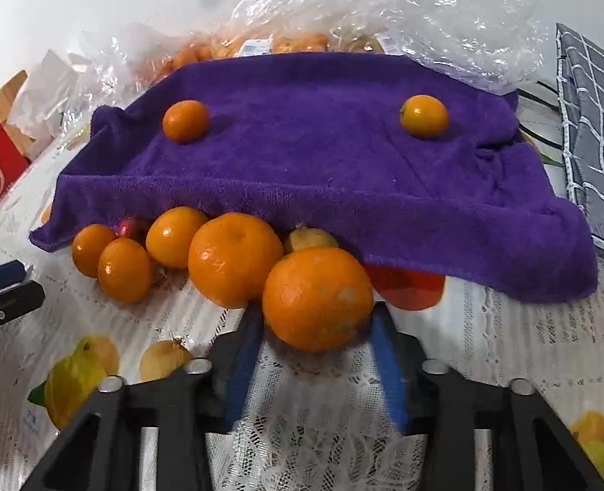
* **viewer distance to the spot at pixel <187, 291> (centimetres):** 14.8
* **distance from camera to the purple towel located at <311, 154> (centimetres):** 19.7
* **range to the red fruit located at <409, 291> (centimetres):** 13.3
* **depth to the spot at pixel <279, 143> (centimetres):** 21.0
